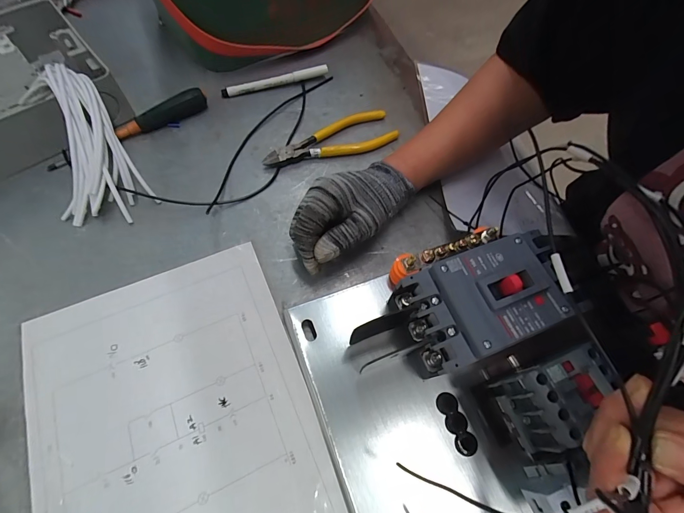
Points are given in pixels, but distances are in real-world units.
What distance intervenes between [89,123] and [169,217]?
0.383ft

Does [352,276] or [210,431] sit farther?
[352,276]

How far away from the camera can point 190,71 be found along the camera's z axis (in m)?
0.451

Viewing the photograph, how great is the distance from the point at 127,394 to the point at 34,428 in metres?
0.070

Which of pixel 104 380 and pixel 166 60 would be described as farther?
pixel 166 60

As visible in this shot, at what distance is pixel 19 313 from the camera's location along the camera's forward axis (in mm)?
299

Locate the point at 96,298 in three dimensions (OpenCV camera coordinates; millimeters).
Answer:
(-227, 39, 308)

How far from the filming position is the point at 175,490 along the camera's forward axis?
24.8 centimetres

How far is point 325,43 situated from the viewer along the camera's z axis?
0.483 meters

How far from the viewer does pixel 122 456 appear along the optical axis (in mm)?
256

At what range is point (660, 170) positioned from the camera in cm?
20.1

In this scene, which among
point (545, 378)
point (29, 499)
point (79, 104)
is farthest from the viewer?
point (79, 104)

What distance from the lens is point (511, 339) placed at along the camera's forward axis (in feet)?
0.756

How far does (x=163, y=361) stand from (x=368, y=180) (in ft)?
0.795

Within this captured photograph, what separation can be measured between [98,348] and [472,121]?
0.407 metres

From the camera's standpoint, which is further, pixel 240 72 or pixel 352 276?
pixel 240 72

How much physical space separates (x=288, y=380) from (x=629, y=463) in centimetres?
22.4

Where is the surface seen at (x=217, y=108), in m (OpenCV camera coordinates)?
(-0.159, -0.191, 0.428)

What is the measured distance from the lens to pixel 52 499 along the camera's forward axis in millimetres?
242

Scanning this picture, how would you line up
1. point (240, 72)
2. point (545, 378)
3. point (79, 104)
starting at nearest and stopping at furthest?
point (545, 378)
point (79, 104)
point (240, 72)

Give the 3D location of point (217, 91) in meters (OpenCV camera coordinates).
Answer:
(-0.163, -0.217, 0.438)

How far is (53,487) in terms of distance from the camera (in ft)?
0.806

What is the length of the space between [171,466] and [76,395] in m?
0.101
